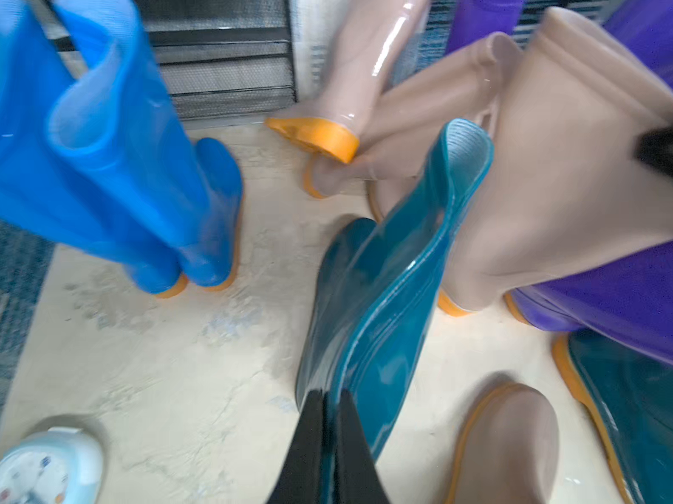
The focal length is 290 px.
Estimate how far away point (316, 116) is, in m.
0.33
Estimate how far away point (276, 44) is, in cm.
46.0
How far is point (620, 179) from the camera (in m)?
0.19
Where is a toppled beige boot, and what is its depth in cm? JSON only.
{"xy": [572, 206], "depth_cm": 21.6}
